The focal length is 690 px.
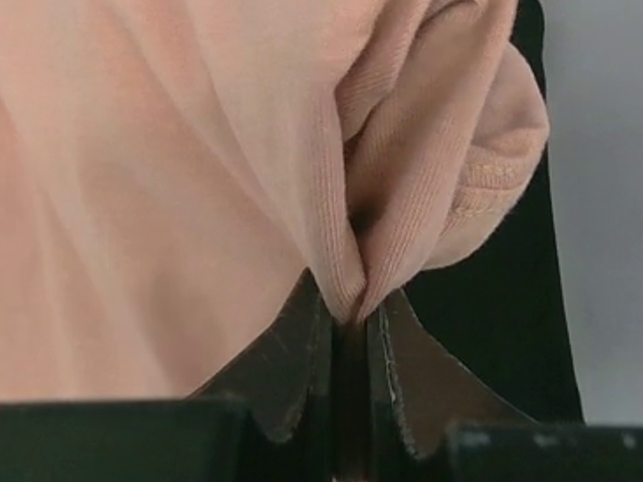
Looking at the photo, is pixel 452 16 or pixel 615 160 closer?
pixel 452 16

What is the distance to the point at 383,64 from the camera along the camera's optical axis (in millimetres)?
106

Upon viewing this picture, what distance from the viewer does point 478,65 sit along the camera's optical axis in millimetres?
110

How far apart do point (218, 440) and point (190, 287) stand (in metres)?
0.128

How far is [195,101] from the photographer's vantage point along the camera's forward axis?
0.448 feet

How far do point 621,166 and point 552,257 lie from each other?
0.184ft

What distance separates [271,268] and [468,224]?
4.3 centimetres

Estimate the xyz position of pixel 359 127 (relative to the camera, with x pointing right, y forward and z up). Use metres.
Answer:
(0.006, 0.113, 0.019)

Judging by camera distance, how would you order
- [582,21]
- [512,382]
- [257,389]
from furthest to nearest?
[582,21] → [512,382] → [257,389]

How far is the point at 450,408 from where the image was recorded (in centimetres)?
7.7

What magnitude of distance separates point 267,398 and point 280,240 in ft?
0.201

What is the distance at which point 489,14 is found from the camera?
0.108 meters

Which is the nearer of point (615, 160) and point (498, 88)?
point (498, 88)

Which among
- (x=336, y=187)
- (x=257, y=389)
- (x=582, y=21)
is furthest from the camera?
(x=582, y=21)

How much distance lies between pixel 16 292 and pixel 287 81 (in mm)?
179

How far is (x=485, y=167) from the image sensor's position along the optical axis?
0.396ft

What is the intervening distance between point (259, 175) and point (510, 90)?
47 mm

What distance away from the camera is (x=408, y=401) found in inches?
3.10

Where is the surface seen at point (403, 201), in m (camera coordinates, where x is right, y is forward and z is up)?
(0.013, 0.111, 0.006)

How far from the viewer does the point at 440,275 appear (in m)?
0.307

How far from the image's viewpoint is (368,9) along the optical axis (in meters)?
0.101

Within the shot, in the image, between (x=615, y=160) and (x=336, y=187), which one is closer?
(x=336, y=187)

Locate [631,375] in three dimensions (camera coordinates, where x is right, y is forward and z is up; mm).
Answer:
(151, 333, -66)
